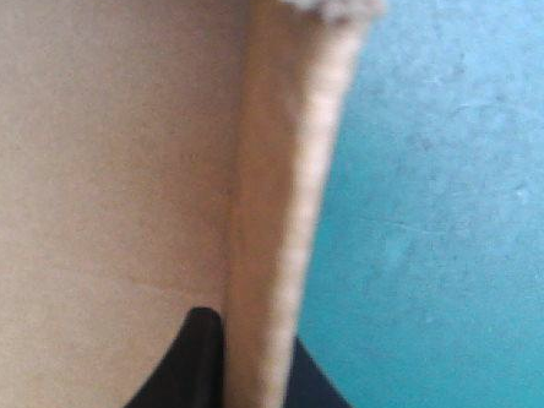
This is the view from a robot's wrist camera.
Which is closer to the camera if you compare pixel (172, 331) and pixel (115, 47)?
pixel (115, 47)

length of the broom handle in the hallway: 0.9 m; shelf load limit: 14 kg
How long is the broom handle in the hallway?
0.9 m

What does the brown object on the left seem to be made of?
Cardboard

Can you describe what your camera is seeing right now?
A brown, cardboard-like object fills the left side of the view, with an upright edge running down the middle. To the right is a blue-teal surface with small marks on it. Dark gripper tips show at the bottom, on either side of the brown edge, and the image is rather blurry.

